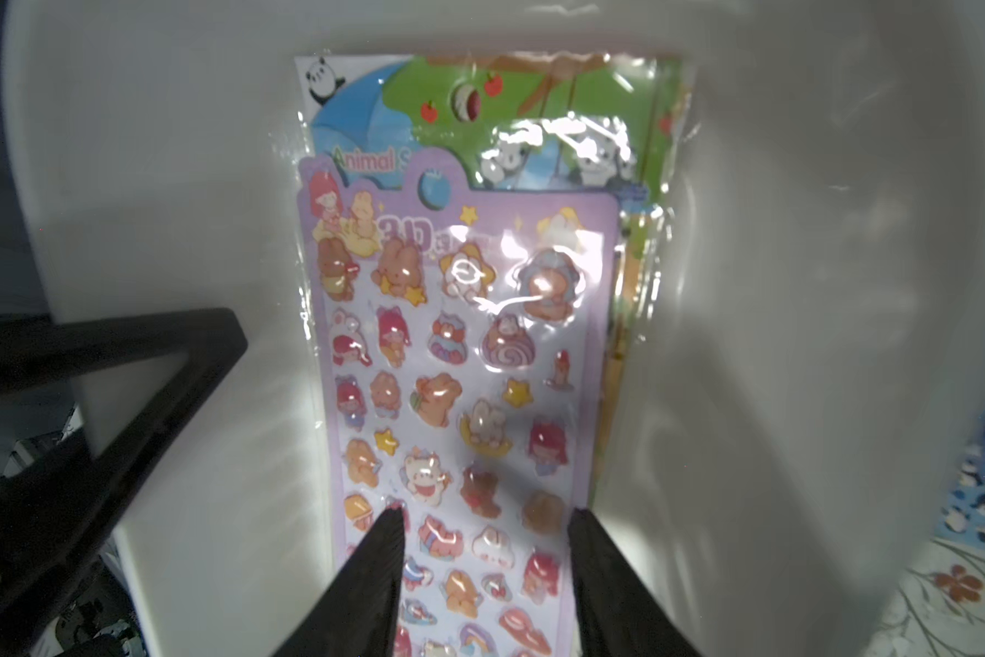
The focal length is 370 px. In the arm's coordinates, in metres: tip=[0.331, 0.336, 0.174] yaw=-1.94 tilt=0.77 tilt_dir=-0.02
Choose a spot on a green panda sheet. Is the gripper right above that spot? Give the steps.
Green panda sheet: at (522, 110)
Going straight down, the gripper lands at: (508, 517)
Error right in the picture ≈ 0.017 m
Error up in the picture ≈ 0.090 m
Picture right, in the arm's axes = (cos(yaw), sin(yaw)) = (cos(-1.94), sin(-1.94)) = (-0.361, -0.933)
Picture up, in the arm's axes = (-sin(yaw), cos(yaw)) = (0.933, -0.361)
Move = error right × picture right + error up × picture up = 0.017 × (-0.361, -0.933) + 0.090 × (0.933, -0.361) = (0.078, -0.048) m
Goal = tip + move = (0.331, 0.336) + (0.078, -0.048) = (0.409, 0.288) m
Length of the move = √(0.078² + (-0.048)²) = 0.092 m
Lined up (within 0.02 m)? 0.092 ≥ 0.02, so no
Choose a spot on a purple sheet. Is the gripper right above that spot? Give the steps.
Purple sheet: at (464, 368)
Going straight down, the gripper lands at: (508, 517)
Error right in the picture ≈ -0.007 m
Error up in the picture ≈ 0.039 m
Picture right, in the arm's axes = (cos(yaw), sin(yaw)) = (cos(-1.94), sin(-1.94)) = (-0.361, -0.933)
Picture up, in the arm's axes = (-sin(yaw), cos(yaw)) = (0.933, -0.361)
Move = error right × picture right + error up × picture up = -0.007 × (-0.361, -0.933) + 0.039 × (0.933, -0.361) = (0.039, -0.008) m
Goal = tip + move = (0.331, 0.336) + (0.039, -0.008) = (0.370, 0.328) m
Length of the move = √(0.039² + (-0.008)²) = 0.040 m
Lined up (within 0.02 m)? 0.040 ≥ 0.02, so no
